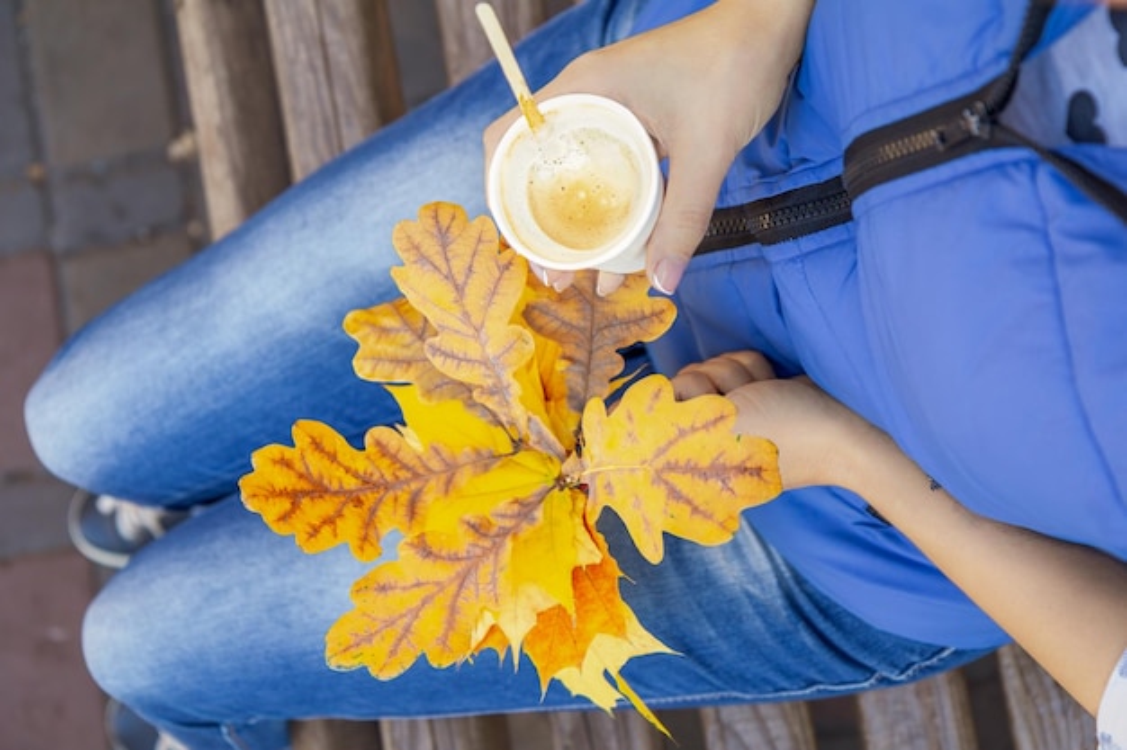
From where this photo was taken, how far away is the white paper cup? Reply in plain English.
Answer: The range from the camera to the white paper cup is 30.0 inches.
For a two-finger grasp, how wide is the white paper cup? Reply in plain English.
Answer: A gripper closing on the white paper cup needs an opening of about 3.2 inches.
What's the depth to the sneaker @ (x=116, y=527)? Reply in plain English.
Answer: The sneaker @ (x=116, y=527) appears at a camera distance of 49.5 inches.
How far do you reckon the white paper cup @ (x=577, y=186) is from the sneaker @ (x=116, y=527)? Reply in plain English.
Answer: The straight-line distance between the white paper cup @ (x=577, y=186) and the sneaker @ (x=116, y=527) is 24.8 inches.
